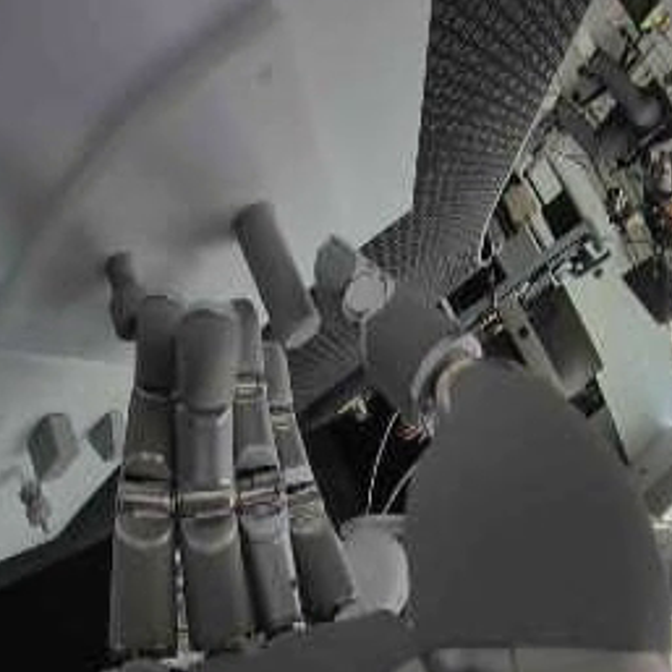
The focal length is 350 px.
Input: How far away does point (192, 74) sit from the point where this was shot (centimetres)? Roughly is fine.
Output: Roughly 8 centimetres from the viewpoint.
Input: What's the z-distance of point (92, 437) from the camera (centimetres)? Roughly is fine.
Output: Its depth is about 16 centimetres.
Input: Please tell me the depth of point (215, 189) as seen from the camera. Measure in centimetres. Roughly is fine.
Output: Close to 11 centimetres.
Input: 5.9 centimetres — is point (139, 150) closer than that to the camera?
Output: No.
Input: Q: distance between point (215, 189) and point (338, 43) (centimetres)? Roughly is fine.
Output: It comes to 5 centimetres.
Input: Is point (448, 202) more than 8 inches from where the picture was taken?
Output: Yes.
